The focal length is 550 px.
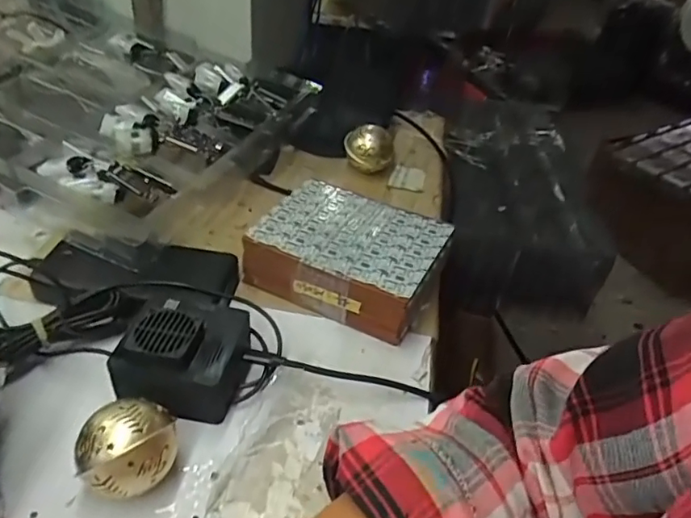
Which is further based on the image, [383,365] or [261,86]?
[261,86]

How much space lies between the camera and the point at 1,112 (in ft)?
1.841

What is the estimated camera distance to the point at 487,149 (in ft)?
3.609

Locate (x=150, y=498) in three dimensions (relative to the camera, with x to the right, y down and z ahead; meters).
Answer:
(-0.119, 0.146, 0.337)

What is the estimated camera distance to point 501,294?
3.078ft

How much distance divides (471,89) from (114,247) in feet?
4.443

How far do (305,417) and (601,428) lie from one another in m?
0.198

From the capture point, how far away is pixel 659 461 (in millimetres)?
233

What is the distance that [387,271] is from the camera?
439 millimetres

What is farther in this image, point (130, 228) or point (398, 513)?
point (130, 228)

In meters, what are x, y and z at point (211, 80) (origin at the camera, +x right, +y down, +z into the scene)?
(-0.161, -0.215, 0.665)

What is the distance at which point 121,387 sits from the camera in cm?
37.1

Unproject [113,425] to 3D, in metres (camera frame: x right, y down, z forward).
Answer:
(-0.130, 0.093, 0.310)

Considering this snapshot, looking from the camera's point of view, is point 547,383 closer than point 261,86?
Yes

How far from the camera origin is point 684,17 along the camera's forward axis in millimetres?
2392

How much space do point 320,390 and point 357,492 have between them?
0.445 ft

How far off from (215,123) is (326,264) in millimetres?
250

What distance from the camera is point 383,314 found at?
429 mm

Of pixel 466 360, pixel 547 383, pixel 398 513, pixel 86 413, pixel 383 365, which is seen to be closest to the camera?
pixel 398 513

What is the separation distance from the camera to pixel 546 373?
31.1 centimetres

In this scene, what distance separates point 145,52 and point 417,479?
632 millimetres

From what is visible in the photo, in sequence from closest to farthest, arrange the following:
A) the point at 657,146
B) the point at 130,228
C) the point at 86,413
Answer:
the point at 86,413 < the point at 130,228 < the point at 657,146

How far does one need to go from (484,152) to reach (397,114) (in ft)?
1.337
